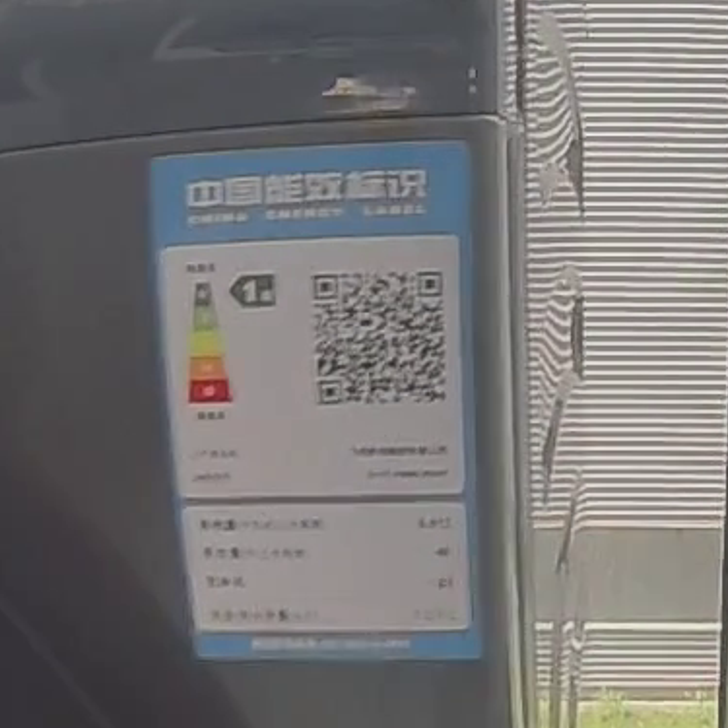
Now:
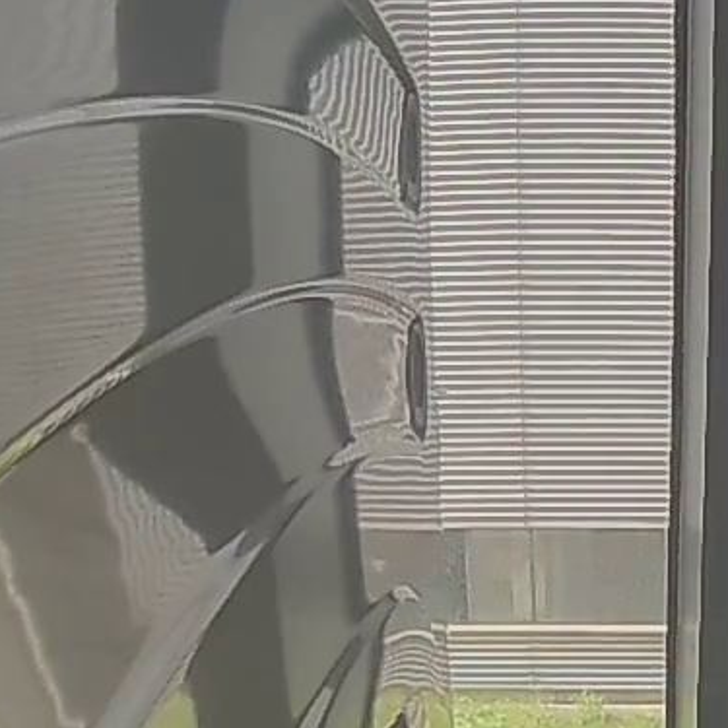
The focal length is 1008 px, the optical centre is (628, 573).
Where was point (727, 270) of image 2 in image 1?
out of view
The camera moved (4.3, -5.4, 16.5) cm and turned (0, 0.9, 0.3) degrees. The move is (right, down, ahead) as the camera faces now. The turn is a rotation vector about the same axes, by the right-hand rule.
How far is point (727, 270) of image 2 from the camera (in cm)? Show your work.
Match in image 1: out of view, so can't triangulate
Estimated depth ≈ 51.5 cm
